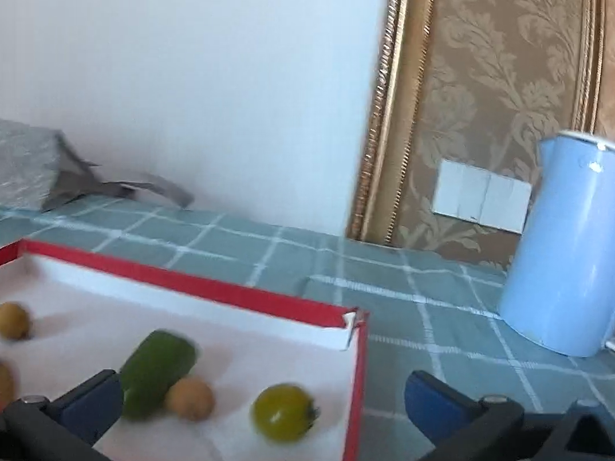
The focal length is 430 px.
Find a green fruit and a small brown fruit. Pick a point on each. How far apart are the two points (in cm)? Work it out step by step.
Green fruit: at (284, 412), depth ~ 21.5 cm
Small brown fruit: at (189, 398), depth ~ 22.6 cm
Gap in the image plane ~ 5.2 cm
Depth gap = 22.6 - 21.5 = 1.1 cm
Distance = sqrt(gap in the image plane**2 + depth gap**2) = sqrt(5.2**2 + 1.1**2) = 5.3 cm
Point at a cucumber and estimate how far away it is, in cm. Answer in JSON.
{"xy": [164, 357], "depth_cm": 24.8}
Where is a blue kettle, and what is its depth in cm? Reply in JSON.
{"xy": [568, 292], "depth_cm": 36.6}
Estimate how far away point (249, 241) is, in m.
0.55
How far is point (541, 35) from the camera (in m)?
0.53
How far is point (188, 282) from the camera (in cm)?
34.2
